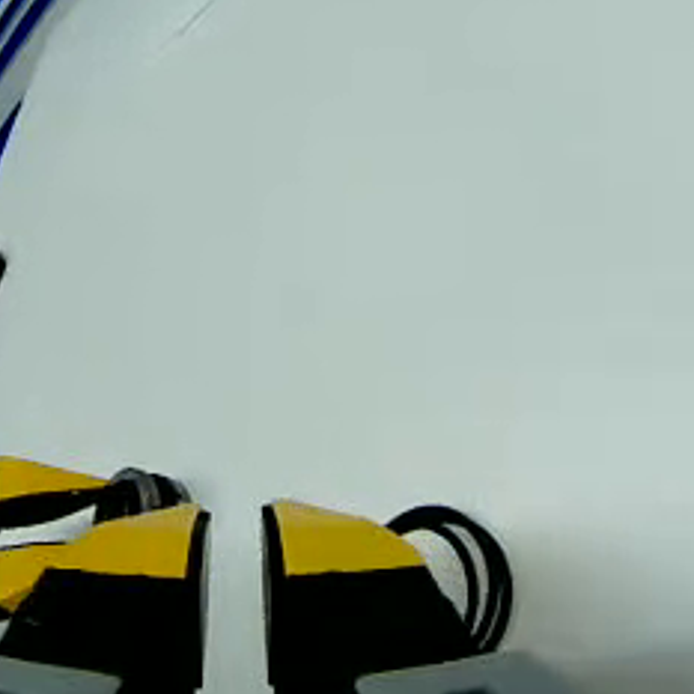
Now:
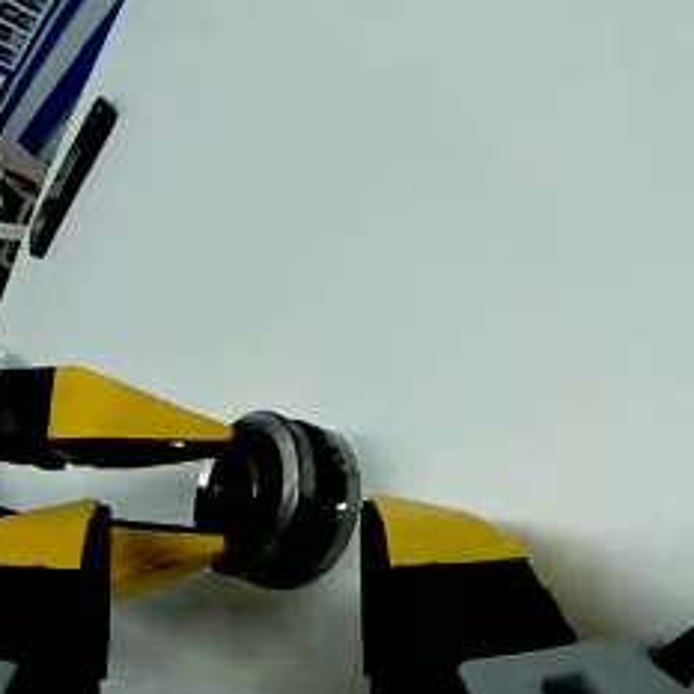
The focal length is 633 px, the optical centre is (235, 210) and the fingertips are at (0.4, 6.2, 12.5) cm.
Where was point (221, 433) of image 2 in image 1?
[101, 483]
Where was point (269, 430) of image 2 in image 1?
[135, 482]
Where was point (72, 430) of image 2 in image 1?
[8, 496]
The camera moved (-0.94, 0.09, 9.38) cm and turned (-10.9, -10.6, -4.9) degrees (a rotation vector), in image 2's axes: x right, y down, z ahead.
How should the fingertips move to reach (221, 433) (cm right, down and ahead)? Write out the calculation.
Match in image 1: (101, 483)
Lens distortion: too large to triangulate
Depth ≈ 14.4 cm
Right of the camera ≈ -0.3 cm
Down from the camera ≈ 5.3 cm
From the fingertips = (right, down, depth) - fingertips = (-0.3, 5.3, 14.4) - (0.4, 6.2, 12.5) = (-0.7, -0.9, 1.9) cm
Between the fingers? no
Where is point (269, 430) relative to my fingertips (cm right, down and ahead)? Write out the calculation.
Match in image 1: (135, 482)
Lens distortion: too large to triangulate
Depth ≈ 13.9 cm
Right of the camera ≈ 0.8 cm
Down from the camera ≈ 5.0 cm
From the fingertips = (right, down, depth) - fingertips = (0.8, 5.0, 13.9) - (0.4, 6.2, 12.5) = (0.4, -1.2, 1.4) cm
Between the fingers? maybe
